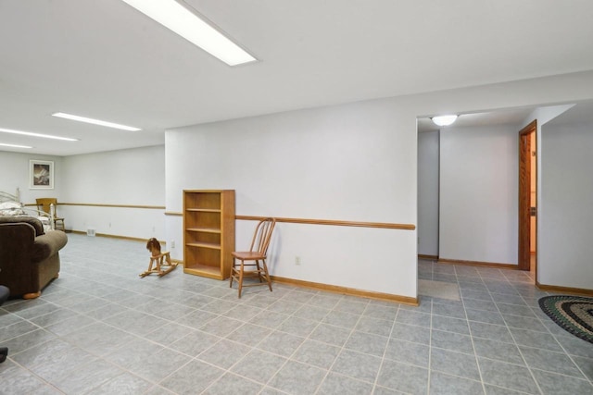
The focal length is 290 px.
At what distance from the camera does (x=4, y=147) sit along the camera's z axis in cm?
688

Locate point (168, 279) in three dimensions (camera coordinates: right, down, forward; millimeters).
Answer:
(-1845, 1185, 4133)

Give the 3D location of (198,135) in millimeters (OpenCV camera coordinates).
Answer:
(-1596, -1014, 4695)

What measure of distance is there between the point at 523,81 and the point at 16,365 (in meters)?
4.81

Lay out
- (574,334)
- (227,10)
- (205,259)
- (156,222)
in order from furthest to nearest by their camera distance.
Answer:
(156,222) → (205,259) → (574,334) → (227,10)

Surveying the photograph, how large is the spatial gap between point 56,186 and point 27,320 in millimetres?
7626

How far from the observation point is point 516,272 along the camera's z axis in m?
4.41

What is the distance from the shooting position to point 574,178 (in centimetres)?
346

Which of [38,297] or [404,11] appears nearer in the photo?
[404,11]

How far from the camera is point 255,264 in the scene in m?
4.07

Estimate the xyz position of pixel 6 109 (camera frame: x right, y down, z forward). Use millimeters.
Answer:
(-3710, -1128, 3684)

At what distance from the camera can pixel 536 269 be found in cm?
372

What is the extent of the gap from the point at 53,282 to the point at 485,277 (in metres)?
6.08

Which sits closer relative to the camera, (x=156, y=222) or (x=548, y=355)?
(x=548, y=355)

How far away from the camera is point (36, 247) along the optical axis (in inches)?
132

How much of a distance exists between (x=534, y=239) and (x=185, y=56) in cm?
670

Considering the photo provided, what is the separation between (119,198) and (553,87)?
28.1 ft

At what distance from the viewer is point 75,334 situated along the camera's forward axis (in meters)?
2.53

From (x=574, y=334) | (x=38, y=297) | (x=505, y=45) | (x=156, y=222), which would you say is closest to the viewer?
(x=505, y=45)

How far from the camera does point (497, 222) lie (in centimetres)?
470

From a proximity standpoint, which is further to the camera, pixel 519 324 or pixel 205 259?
pixel 205 259

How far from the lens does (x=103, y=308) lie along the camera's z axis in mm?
3086

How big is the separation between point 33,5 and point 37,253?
2.91m
